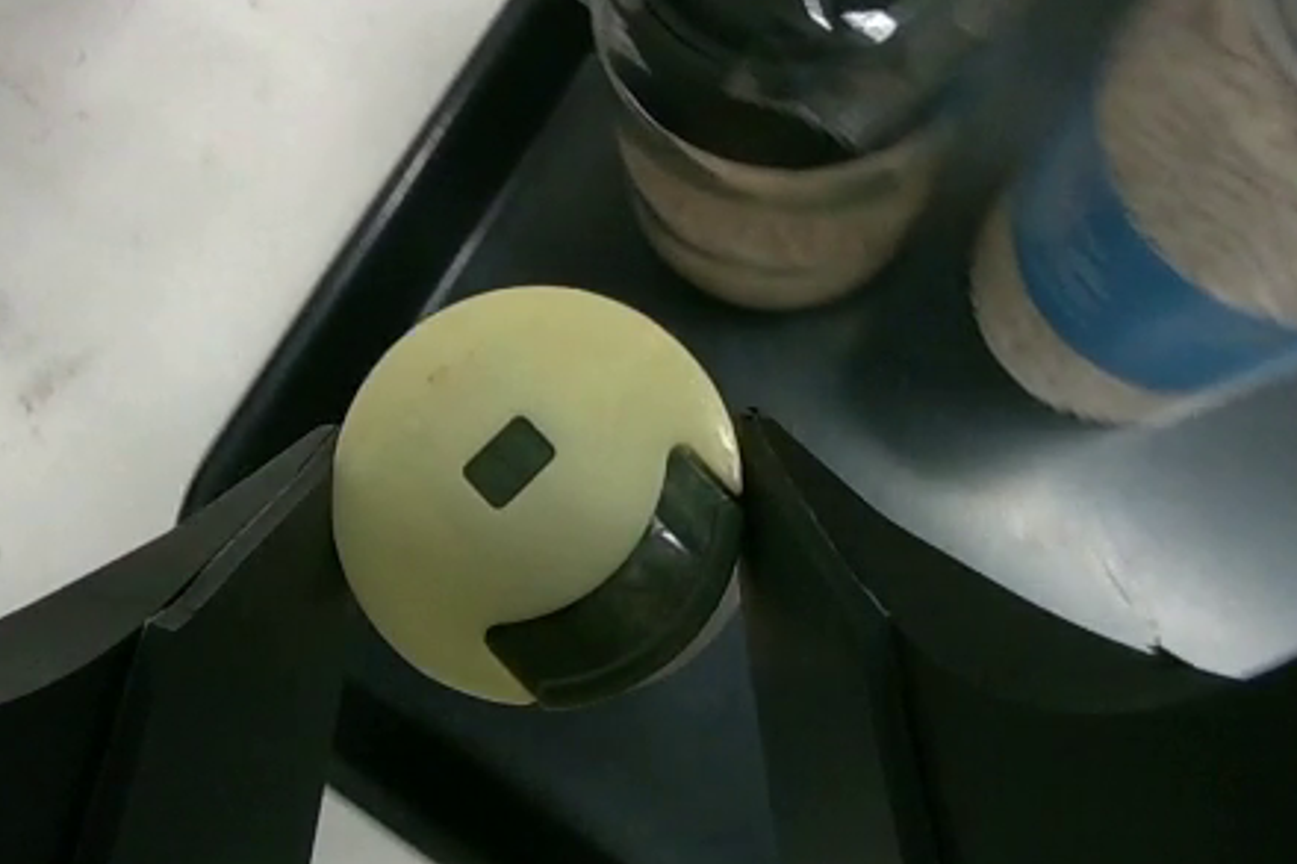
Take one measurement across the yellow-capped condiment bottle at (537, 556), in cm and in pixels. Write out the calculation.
True size ~ 4.6 cm
Endpoints: (537, 287), (537, 706)
Size in pixels = 706 - 287 = 419 px
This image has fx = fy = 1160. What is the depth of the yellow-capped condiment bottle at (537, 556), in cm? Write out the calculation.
Depth = focal length * true size / size in pixels = 1160 * 4.6 / 419 = 12.7 cm
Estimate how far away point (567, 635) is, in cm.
12.5
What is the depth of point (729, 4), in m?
0.154
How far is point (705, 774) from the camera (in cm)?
23.0
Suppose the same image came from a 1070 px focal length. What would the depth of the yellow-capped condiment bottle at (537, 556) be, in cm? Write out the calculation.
Depth = focal length * true size / size in pixels = 1070 * 4.6 / 419 = 11.7 cm
